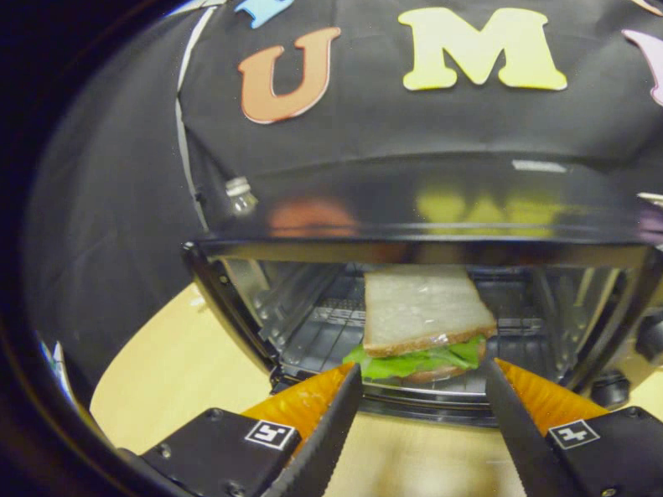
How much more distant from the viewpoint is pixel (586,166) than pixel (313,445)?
about 27.8 centimetres
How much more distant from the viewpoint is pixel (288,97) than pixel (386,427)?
about 34.6 centimetres
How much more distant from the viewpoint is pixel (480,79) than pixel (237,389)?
about 8.6 centimetres
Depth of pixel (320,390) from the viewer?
about 11.1 centimetres
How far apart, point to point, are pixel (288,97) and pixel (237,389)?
about 64.5 centimetres
